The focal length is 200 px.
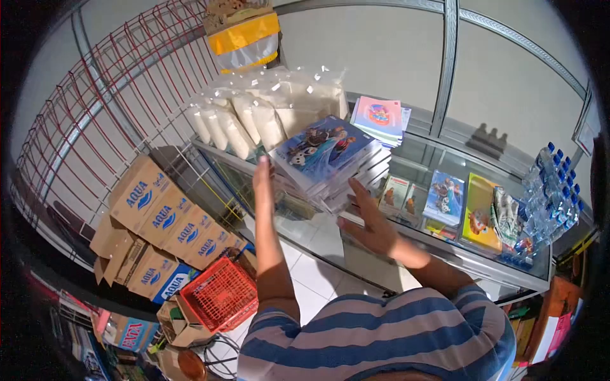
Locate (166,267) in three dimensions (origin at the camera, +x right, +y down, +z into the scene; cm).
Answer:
(-87.7, 53.1, 89.8)

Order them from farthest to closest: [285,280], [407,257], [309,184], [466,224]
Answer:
1. [466,224]
2. [285,280]
3. [309,184]
4. [407,257]

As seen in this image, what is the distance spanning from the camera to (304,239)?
1.499m

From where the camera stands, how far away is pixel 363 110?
627 mm

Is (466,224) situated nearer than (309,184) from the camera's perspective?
No

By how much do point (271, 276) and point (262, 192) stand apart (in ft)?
0.664

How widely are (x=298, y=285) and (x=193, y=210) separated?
0.940 m

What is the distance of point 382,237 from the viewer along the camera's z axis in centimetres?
31.7

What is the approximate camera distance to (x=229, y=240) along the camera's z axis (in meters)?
1.321

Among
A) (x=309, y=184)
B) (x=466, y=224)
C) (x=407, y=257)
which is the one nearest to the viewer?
(x=407, y=257)

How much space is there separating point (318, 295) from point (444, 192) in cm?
115.1

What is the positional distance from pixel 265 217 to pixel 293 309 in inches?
9.44

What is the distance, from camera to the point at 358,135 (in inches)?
17.54

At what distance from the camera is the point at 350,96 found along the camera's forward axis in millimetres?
1273

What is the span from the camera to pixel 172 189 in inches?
33.54

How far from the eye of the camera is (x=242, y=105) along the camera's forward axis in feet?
2.112

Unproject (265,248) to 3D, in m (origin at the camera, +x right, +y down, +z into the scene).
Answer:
(-0.096, 0.152, 0.423)

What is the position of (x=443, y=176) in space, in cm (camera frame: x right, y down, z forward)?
(54.6, -2.2, 64.9)

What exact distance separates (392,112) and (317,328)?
66.6cm

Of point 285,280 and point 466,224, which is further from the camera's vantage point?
point 466,224

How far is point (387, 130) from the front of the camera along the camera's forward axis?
0.562 meters

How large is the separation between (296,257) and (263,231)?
4.134 feet

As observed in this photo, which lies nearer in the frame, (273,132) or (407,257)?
(407,257)
